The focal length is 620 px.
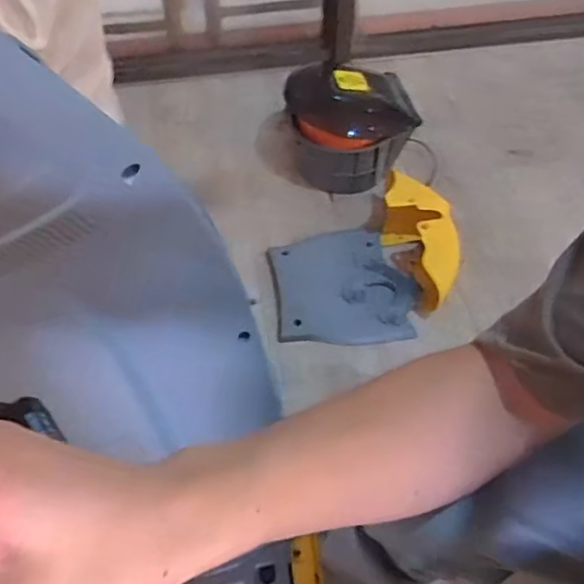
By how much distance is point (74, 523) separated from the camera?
216 millimetres

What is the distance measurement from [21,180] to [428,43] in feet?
6.064

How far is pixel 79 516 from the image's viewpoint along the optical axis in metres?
0.218

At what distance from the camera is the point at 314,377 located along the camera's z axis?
115.8cm

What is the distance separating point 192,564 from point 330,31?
2.058 metres

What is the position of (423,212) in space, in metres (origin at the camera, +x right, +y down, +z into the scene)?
(0.279, -0.167, 1.304)

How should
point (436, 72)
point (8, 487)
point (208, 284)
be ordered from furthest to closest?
point (436, 72) > point (208, 284) > point (8, 487)

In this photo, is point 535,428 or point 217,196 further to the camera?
point 217,196

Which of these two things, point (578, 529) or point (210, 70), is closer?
point (578, 529)

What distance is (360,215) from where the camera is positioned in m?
1.432

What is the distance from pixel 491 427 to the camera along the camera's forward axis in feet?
1.235

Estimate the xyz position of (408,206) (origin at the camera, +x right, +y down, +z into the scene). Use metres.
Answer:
(0.246, -0.180, 1.301)

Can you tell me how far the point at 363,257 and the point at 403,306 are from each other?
14.8cm

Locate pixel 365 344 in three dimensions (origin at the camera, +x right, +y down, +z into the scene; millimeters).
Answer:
(139, 100, 1176)

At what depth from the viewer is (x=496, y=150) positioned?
5.200ft

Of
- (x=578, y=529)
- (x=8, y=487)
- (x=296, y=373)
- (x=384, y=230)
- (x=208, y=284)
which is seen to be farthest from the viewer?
(x=384, y=230)

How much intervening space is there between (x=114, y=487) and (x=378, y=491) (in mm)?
150

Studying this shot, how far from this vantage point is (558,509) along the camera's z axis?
0.445 metres

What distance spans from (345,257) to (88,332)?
84.8 centimetres

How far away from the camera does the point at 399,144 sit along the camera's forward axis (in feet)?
4.597

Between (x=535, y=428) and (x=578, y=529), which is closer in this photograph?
(x=535, y=428)

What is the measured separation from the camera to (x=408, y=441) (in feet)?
1.127

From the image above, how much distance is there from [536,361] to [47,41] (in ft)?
3.935
